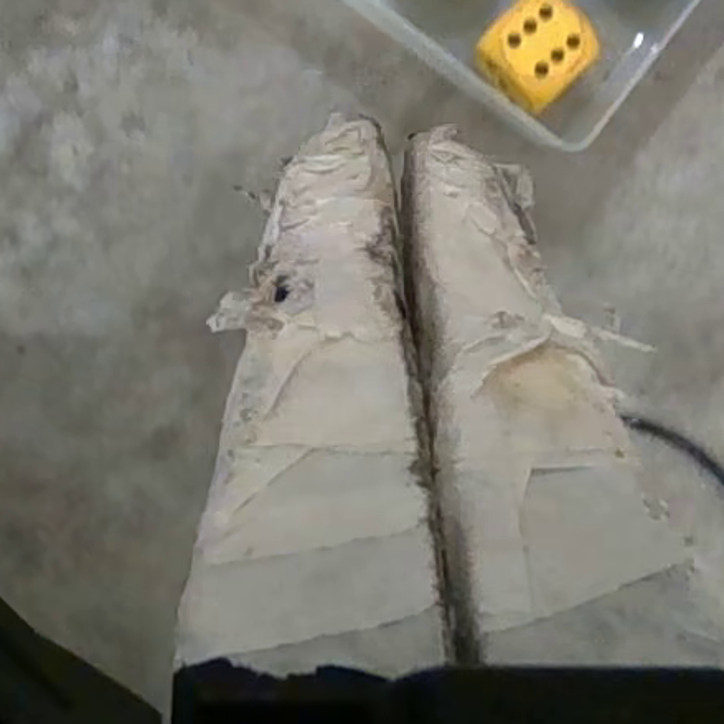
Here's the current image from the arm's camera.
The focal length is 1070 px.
Q1. Judging by the image, how wide do you think the yellow die is, in cm? Return JSON.
A1. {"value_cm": 5.7}

